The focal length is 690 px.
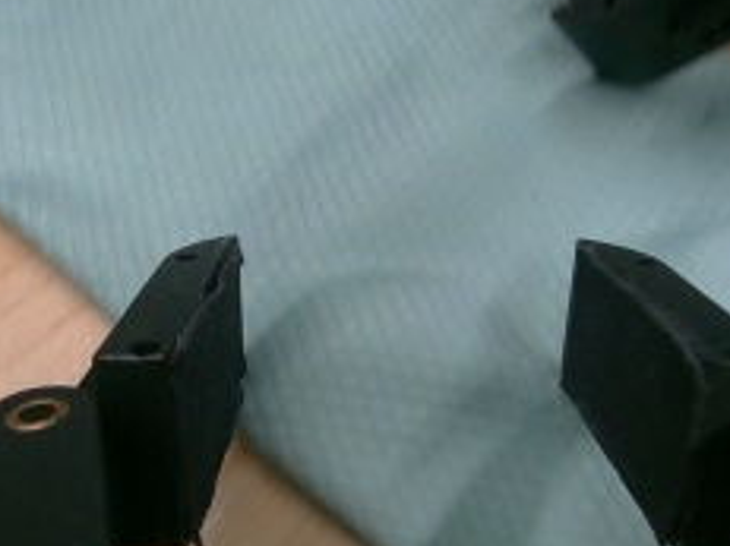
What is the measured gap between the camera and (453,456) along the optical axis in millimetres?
107

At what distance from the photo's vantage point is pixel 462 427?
10.9cm

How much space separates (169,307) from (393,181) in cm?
6.3

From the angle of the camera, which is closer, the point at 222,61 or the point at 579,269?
the point at 579,269

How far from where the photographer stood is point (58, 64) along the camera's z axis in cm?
14.1

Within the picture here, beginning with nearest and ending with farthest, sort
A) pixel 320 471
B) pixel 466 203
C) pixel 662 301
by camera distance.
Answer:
1. pixel 662 301
2. pixel 320 471
3. pixel 466 203

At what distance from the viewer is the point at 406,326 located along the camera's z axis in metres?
0.115

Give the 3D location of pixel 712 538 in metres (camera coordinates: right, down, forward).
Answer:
(0.035, 0.027, 0.071)

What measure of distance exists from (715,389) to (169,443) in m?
0.053

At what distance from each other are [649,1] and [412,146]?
0.156 ft

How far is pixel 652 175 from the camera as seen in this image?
131 millimetres

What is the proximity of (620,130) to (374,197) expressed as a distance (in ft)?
0.166

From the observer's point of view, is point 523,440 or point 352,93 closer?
point 523,440

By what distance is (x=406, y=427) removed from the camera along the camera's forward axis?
0.108 meters

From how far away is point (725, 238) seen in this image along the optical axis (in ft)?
0.414

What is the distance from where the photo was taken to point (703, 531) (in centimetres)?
7.1

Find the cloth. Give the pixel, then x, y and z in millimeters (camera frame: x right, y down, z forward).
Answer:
(349, 112), at (-3, -32, 135)

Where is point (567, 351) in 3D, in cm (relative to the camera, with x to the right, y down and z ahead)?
(2.8, 1.1, 9.6)
